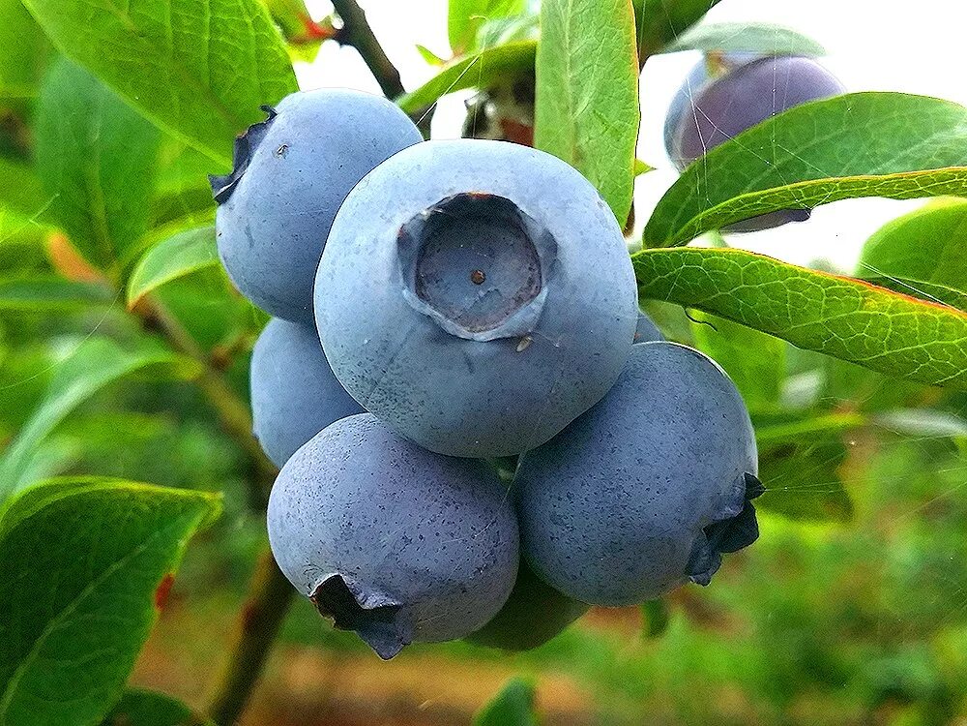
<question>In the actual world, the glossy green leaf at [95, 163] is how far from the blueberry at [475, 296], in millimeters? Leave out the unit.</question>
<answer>68</answer>
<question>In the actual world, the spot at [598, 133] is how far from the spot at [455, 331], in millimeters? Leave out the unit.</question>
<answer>21</answer>
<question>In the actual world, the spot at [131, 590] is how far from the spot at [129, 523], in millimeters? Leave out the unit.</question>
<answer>6</answer>
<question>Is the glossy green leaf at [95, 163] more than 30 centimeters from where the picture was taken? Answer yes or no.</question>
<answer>no</answer>
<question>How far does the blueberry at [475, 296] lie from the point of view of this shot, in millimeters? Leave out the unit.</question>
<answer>77</answer>
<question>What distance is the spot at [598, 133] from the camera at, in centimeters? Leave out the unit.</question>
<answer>9.0</answer>
